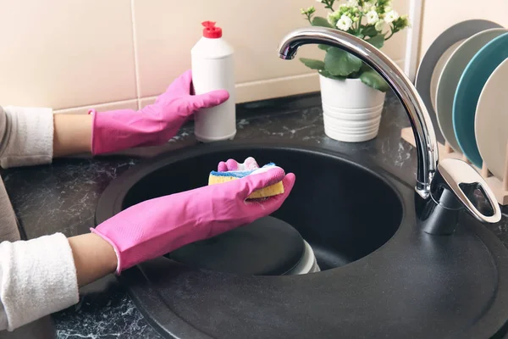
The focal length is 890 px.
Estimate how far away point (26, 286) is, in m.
1.140
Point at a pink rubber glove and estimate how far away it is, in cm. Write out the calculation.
Location: (190, 216)
Opposite edges: (110, 243), (293, 182)
Size in pixels = sqrt((293 - 110)**2 + (243 - 182)**2) = 193 px
Actual size ~ 27.6 cm
Depth = focal length * actual size / size in pixels = 890 * 27.6 / 193 = 127.3 cm
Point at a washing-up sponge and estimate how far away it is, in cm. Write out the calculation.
Location: (245, 173)
Opposite edges: (210, 174), (283, 190)
Size in pixels = sqrt((283 - 210)**2 + (190 - 174)**2) = 75 px
Actual size ~ 11.5 cm
Depth = focal length * actual size / size in pixels = 890 * 11.5 / 75 = 136.5 cm
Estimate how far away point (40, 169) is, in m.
1.506
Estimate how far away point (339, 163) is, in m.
1.529
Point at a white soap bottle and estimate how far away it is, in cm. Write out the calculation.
Location: (212, 80)
Opposite edges: (211, 21), (217, 141)
Size in pixels = sqrt((217 - 211)**2 + (141 - 21)**2) = 120 px
Actual size ~ 20.6 cm
Depth = focal length * actual size / size in pixels = 890 * 20.6 / 120 = 152.8 cm
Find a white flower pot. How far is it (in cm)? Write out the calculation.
Location: (350, 109)
Opposite edges: (322, 75), (373, 137)
Size in pixels = sqrt((373 - 322)**2 + (137 - 75)**2) = 80 px
Actual size ~ 14.2 cm
Depth = focal length * actual size / size in pixels = 890 * 14.2 / 80 = 158.0 cm
